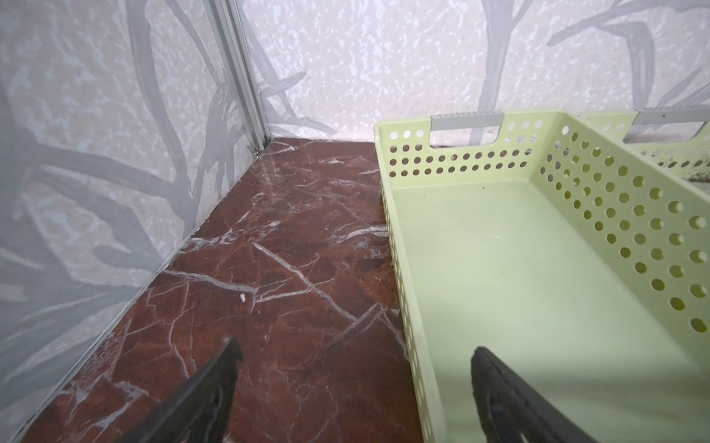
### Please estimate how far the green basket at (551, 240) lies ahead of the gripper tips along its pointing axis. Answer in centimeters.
14.7

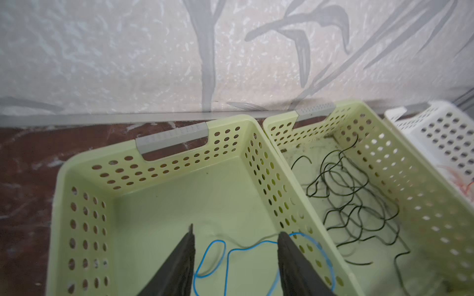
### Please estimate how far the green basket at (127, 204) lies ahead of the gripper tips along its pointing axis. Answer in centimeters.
9.8

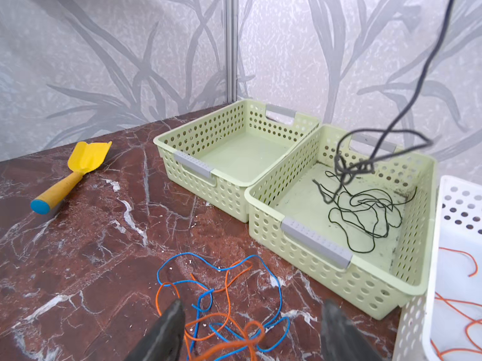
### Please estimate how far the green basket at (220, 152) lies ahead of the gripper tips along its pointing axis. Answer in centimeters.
42.5

